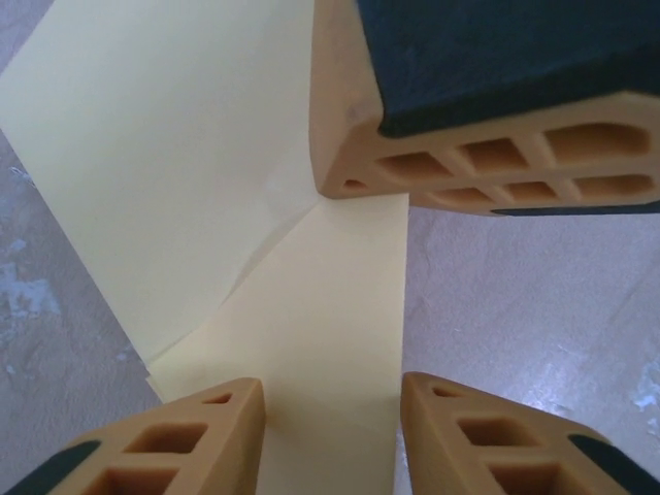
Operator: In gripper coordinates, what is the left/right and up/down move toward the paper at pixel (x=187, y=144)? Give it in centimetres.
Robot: left 5.0, then up 4.2
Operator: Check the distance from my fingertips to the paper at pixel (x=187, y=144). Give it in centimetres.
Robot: 9.8
